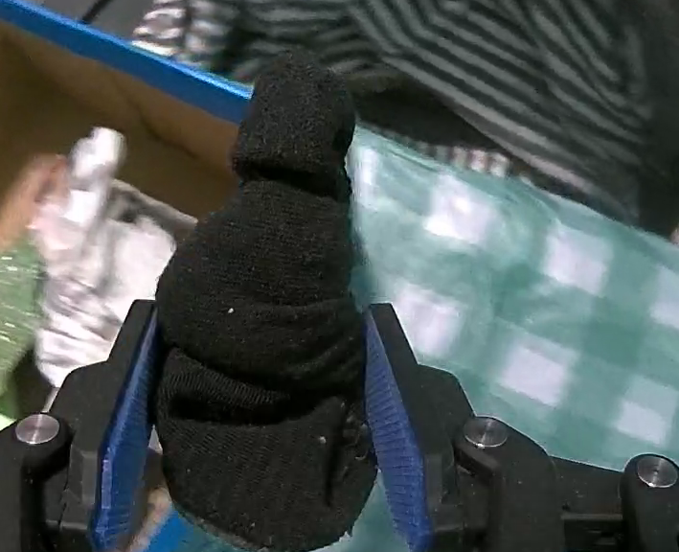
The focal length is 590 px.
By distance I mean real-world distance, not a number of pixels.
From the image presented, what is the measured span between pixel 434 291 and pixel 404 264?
0.021 m

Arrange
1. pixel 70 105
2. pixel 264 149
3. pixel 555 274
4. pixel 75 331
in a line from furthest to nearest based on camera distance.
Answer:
pixel 70 105 > pixel 555 274 > pixel 75 331 > pixel 264 149

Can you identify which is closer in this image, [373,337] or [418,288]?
[373,337]

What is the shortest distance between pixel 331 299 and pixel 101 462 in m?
0.051

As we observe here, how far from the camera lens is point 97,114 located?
0.321 metres

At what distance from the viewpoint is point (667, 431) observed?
27.9 cm

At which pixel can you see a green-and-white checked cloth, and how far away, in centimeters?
[621,319], 29.1 centimeters

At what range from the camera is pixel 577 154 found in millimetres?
500

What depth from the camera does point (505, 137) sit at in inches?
19.64

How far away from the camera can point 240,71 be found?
1.706 ft

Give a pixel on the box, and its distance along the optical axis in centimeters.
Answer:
[93,53], 22.8 centimeters

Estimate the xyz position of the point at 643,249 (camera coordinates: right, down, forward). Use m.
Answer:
(0.169, -0.008, 0.298)

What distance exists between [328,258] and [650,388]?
255 mm

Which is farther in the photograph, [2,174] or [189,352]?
[2,174]

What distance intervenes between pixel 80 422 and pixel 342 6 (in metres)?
0.448

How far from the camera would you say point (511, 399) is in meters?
0.286

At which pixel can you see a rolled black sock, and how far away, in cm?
(276, 319), 10.4 cm

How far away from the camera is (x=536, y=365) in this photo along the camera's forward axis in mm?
289

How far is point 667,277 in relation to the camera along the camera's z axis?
29.5cm

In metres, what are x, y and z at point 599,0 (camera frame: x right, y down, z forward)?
(0.202, -0.195, 0.381)
